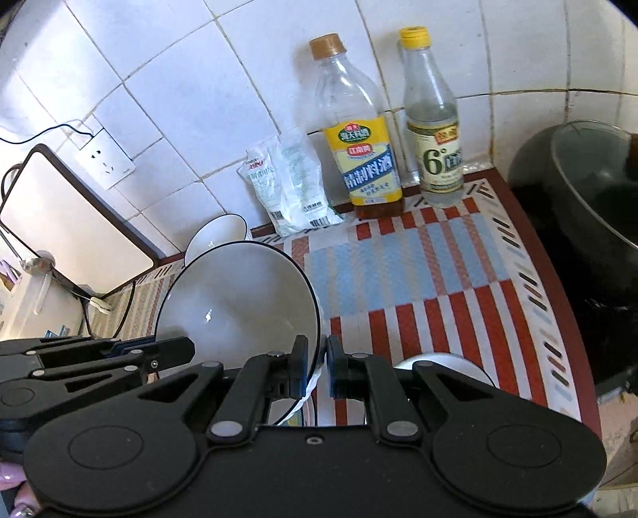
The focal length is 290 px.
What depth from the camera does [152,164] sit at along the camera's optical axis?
39.4 centimetres

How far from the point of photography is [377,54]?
0.28 metres

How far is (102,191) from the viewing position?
42.2 cm

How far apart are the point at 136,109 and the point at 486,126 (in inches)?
19.91

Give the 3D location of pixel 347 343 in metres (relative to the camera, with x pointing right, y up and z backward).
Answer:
(0.041, -0.079, -0.340)

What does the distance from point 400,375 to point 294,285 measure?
0.280 ft

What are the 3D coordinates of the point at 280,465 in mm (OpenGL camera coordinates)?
(-6, -36, -47)

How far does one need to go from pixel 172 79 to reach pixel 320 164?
0.787ft

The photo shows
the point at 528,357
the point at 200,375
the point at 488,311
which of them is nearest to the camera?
the point at 200,375

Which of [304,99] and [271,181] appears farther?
[271,181]

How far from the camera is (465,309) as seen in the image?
30.7 centimetres

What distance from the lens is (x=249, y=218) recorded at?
1.665ft

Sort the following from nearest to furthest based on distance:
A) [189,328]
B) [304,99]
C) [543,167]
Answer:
1. [189,328]
2. [304,99]
3. [543,167]

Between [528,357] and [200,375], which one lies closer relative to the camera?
[200,375]

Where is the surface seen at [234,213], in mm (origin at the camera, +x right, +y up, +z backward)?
(-128, 100, -461)

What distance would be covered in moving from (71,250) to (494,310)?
76.7cm

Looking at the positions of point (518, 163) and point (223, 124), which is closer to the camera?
point (223, 124)

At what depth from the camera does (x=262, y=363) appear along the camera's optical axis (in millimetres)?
92

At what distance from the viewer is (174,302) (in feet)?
0.57

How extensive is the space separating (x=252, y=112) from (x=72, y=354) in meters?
0.34

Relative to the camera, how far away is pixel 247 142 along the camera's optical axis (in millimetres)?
382

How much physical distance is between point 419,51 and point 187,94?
0.29m

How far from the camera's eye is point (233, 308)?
18.2cm
